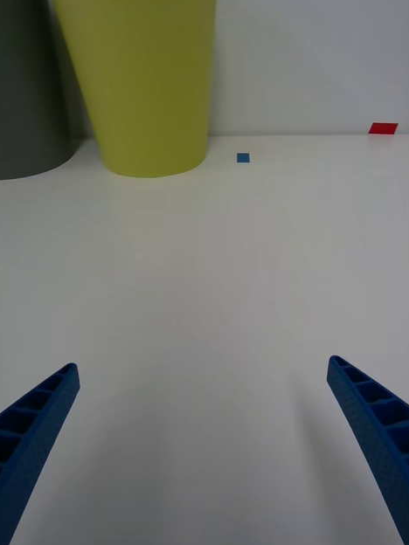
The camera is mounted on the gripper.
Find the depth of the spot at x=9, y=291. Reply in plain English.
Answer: Its depth is about 11.5 inches.
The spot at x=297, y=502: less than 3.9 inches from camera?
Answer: No
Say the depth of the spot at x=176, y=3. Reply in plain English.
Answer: That's 13.4 inches.
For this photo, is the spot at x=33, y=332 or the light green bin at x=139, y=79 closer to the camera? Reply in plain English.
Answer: The spot at x=33, y=332 is the nearer one.
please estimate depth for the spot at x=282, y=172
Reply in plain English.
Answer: It's 18.6 inches away.
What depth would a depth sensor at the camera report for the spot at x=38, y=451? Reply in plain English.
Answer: About 4.2 inches.
